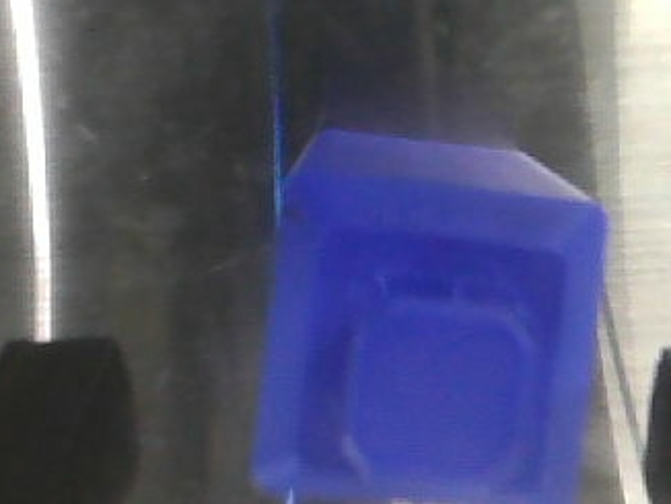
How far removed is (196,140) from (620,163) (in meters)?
0.08

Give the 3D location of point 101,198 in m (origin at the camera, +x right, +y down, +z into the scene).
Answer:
(-0.045, -0.011, 0.200)

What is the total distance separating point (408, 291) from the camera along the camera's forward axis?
0.472 feet

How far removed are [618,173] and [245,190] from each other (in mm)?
74

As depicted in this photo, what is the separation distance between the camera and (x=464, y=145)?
198mm

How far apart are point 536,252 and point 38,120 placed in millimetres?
105

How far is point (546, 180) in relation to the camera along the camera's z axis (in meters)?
0.17

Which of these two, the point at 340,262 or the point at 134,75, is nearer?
the point at 340,262

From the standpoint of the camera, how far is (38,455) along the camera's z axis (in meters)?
0.10

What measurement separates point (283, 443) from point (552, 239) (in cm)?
4.8

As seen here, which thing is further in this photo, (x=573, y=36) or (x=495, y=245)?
(x=573, y=36)

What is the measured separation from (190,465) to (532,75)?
103 mm

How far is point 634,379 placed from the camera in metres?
0.21

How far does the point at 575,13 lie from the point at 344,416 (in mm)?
97

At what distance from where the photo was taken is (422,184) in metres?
0.14

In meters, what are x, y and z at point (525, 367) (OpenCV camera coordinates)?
(0.026, 0.016, 0.143)

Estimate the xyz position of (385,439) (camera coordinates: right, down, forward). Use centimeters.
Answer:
(0.7, 2.5, 13.8)

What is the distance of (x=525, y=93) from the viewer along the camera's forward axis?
19.7 cm

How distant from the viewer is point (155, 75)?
0.643 feet

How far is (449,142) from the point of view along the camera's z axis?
0.20m

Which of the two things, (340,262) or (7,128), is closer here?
(340,262)
